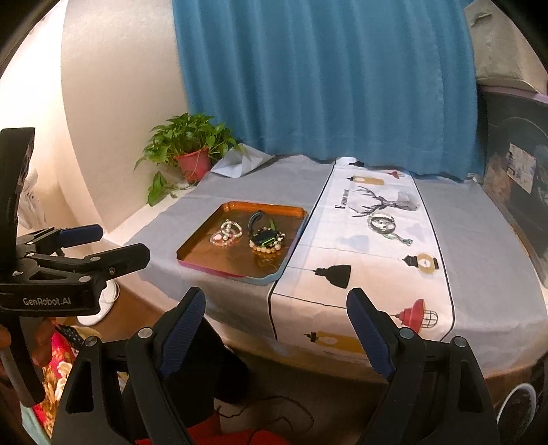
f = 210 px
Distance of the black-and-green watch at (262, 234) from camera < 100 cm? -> yep
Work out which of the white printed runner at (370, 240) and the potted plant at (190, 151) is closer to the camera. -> The white printed runner is closer.
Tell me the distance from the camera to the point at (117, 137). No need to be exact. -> Estimated at 57 cm.
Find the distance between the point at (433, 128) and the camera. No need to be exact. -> That's 50 cm.
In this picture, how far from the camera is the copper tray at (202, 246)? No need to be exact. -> The depth is 47 cm.
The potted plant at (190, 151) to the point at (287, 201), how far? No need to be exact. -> Roughly 47 cm.
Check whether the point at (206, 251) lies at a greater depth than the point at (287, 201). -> nope
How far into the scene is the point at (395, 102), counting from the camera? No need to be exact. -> Roughly 54 cm from the viewpoint.
